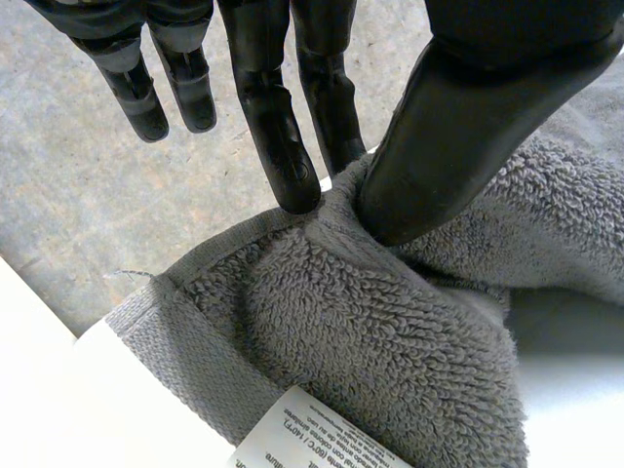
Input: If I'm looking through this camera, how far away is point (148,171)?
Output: About 0.623m from the camera.
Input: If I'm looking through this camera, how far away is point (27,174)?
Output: About 0.572m from the camera.
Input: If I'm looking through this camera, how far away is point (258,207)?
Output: About 0.695m from the camera.
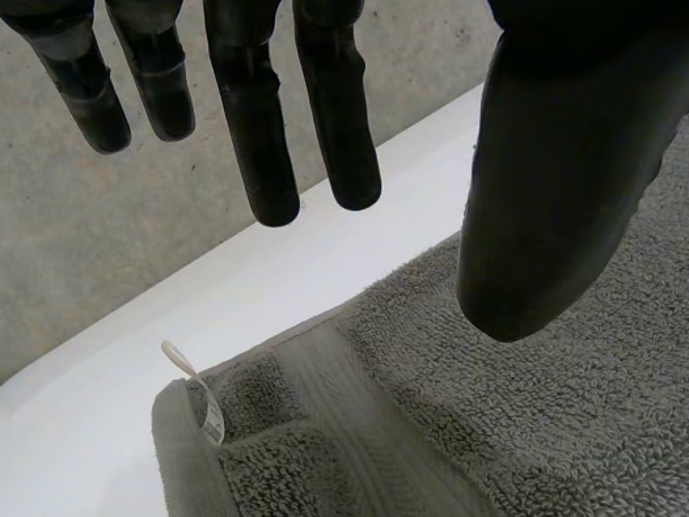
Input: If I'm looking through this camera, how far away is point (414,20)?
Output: About 0.712m from the camera.
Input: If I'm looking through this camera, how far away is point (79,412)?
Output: About 0.411m from the camera.
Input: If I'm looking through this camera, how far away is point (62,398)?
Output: About 0.457m from the camera.
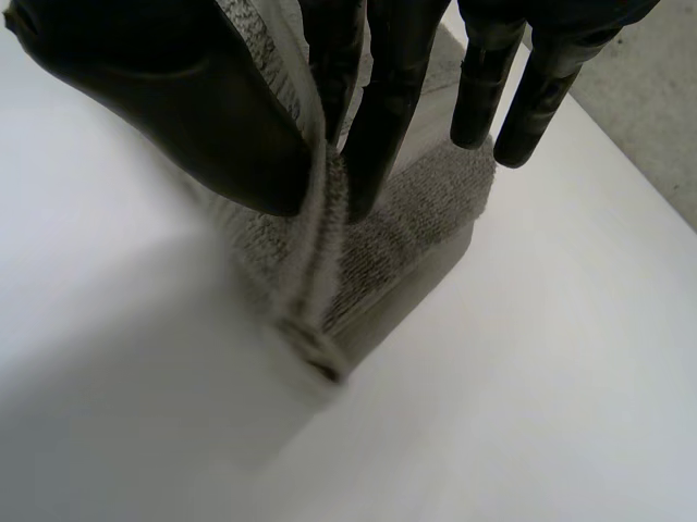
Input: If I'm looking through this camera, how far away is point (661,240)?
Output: About 0.475m from the camera.
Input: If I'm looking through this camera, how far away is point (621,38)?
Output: About 0.524m from the camera.
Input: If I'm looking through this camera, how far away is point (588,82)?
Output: About 0.563m from the camera.
